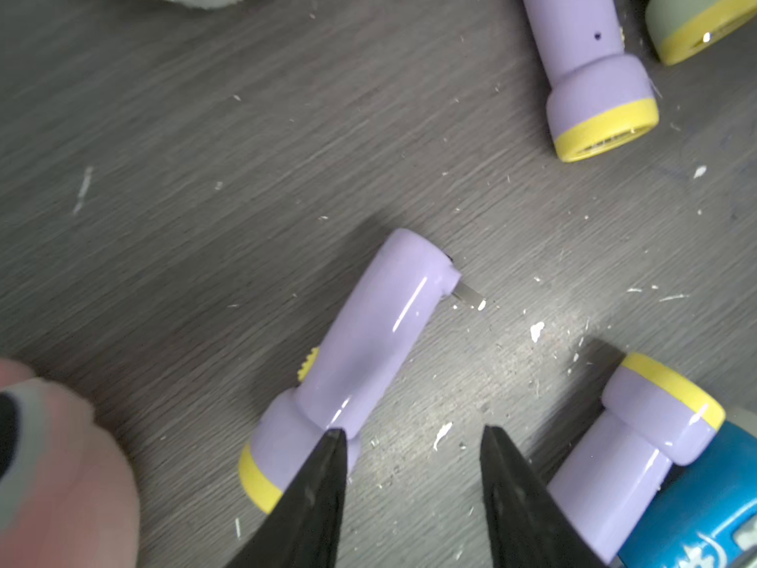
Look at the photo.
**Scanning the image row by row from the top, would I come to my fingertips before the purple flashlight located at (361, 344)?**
No.

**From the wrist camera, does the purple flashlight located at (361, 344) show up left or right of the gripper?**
Left.

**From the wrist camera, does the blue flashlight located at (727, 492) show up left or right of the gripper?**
Right.

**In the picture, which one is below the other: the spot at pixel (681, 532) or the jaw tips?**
The spot at pixel (681, 532).

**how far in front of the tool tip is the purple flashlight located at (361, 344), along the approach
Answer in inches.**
Approximately 1.7 in.

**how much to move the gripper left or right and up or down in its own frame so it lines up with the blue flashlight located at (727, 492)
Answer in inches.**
6.2 in to the right, then 3.2 in down.

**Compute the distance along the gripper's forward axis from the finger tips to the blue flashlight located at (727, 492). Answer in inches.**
Approximately 1.4 in.

